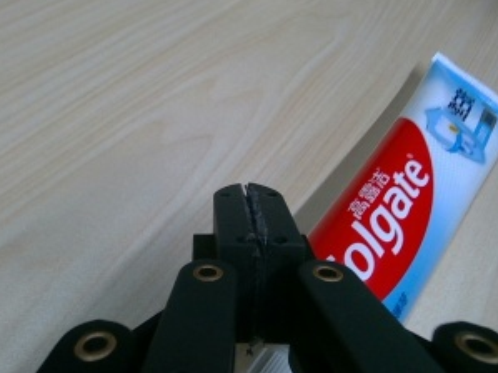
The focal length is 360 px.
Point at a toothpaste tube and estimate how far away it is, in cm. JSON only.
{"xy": [383, 232], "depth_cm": 12.1}
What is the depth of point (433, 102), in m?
0.161
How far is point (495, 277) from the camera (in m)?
0.148
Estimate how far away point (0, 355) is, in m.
0.111
